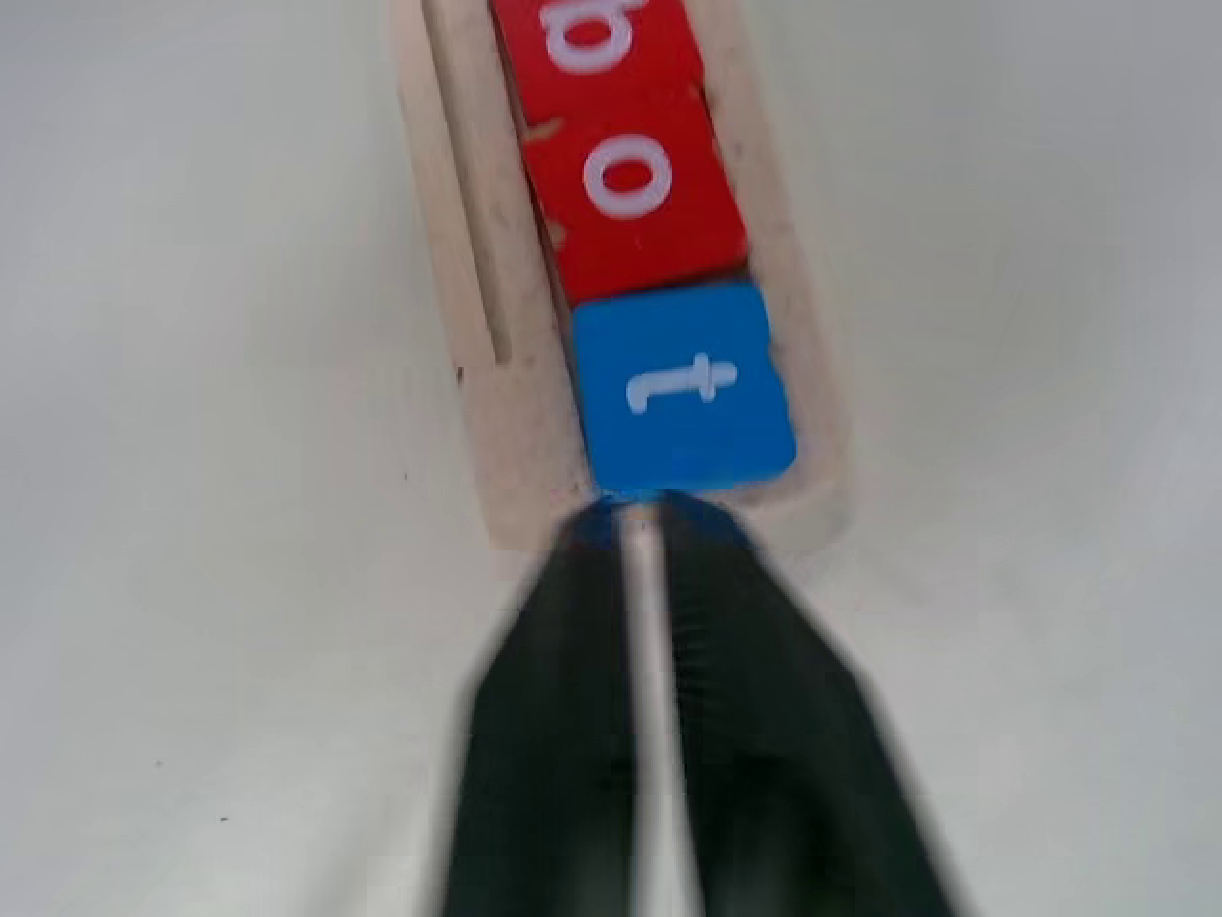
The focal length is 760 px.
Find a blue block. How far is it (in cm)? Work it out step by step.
Position in the image: (684, 411)
Edge pixels: (583, 406), (777, 376)
Span in the image = √((777 − 583)² + (406 − 376)²) = 196 px
True span ≈ 3.1 cm
Distance from the camera = focal length × true span ÷ span in the image = 760 × 3.1 ÷ 196 = 12.0 cm
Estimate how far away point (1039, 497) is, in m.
0.13
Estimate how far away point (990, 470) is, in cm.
13.3
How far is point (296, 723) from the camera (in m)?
0.13
